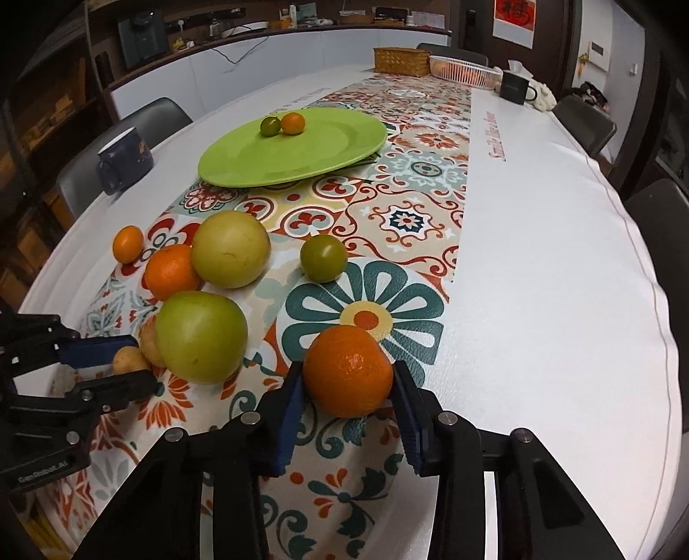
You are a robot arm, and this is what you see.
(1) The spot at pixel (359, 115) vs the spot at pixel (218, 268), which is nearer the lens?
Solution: spot at pixel (218, 268)
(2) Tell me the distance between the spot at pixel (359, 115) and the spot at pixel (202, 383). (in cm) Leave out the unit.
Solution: 34.1
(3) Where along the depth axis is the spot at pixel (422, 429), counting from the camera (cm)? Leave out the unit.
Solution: 7.4
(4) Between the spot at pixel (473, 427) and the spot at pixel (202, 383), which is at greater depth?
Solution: spot at pixel (202, 383)
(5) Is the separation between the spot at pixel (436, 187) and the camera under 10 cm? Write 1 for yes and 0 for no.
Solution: 0
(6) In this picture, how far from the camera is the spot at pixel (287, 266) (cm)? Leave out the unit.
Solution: 17.3
